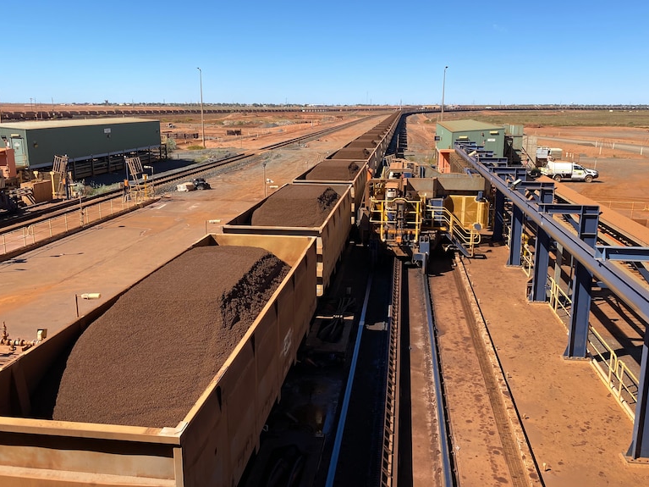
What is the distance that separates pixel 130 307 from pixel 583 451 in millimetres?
7302

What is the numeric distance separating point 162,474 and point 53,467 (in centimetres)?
106

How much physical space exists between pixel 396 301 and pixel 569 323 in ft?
14.6

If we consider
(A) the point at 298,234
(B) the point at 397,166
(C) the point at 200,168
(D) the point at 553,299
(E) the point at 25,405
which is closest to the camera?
(E) the point at 25,405

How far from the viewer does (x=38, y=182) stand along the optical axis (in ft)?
103

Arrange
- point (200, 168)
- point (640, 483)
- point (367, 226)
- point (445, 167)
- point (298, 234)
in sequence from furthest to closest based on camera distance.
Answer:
point (200, 168) > point (445, 167) > point (367, 226) > point (298, 234) > point (640, 483)

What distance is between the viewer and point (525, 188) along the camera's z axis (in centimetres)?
1467

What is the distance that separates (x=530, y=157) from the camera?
38.8 meters

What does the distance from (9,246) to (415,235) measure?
1617cm

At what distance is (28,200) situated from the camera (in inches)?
1204

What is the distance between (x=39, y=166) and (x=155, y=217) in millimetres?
11789

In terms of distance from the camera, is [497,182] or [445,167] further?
[445,167]

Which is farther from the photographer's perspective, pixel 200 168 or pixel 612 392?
pixel 200 168

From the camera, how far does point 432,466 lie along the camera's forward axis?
832 centimetres

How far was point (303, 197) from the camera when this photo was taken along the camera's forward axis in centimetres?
1597

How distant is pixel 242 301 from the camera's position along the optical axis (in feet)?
26.1

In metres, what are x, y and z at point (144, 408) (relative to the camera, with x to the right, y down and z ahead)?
(-1.89, 1.73, 5.66)

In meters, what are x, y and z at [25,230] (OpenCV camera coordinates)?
(-13.10, -0.56, 23.73)

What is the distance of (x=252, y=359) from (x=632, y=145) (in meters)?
80.2

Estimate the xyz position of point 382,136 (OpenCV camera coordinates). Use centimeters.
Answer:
(519, -946, 4737)

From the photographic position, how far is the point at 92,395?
5.93m

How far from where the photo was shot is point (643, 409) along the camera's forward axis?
8.13 metres

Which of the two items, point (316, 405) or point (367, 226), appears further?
point (367, 226)
